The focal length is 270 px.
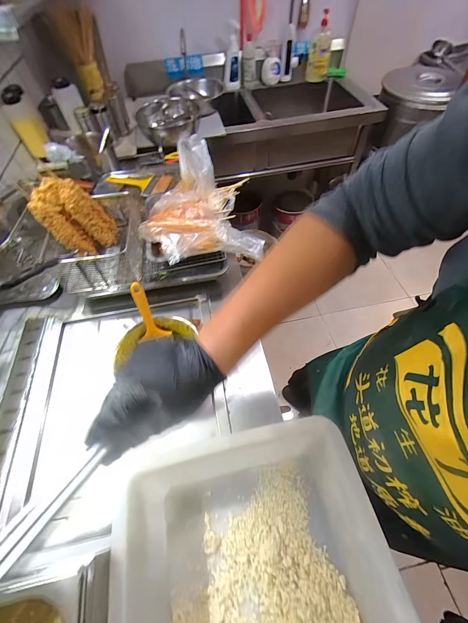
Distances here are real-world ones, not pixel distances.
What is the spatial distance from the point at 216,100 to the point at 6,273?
137.9 cm

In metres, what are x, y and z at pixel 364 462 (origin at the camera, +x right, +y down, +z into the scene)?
(0.180, 0.208, 0.372)

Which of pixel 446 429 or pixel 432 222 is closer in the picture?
pixel 446 429

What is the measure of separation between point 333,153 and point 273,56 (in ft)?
2.383

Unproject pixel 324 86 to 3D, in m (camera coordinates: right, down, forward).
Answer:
(0.609, -1.527, 1.829)

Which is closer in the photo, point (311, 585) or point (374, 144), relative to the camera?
point (311, 585)

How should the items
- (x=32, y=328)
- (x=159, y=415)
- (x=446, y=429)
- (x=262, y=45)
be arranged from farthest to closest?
(x=262, y=45) > (x=32, y=328) > (x=159, y=415) > (x=446, y=429)

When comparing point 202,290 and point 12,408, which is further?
point 202,290

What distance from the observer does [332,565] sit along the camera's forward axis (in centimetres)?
40.9

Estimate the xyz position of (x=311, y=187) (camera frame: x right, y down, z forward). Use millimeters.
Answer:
(620, -990, 2153)

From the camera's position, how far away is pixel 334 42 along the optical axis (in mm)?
1705

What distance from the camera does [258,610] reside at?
0.385m

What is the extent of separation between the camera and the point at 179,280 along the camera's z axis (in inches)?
29.00

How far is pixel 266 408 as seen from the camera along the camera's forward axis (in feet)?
2.085

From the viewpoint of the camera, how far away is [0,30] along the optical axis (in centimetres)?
80.5

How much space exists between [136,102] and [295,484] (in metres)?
2.139

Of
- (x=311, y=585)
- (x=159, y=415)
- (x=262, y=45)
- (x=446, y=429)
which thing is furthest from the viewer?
(x=262, y=45)

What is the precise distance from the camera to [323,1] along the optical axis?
5.757 feet

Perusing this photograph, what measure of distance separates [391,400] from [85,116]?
5.159 feet

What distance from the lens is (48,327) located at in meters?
0.724

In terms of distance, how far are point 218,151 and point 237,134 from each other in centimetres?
12.3

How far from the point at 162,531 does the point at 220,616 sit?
0.134m

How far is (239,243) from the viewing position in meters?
0.664
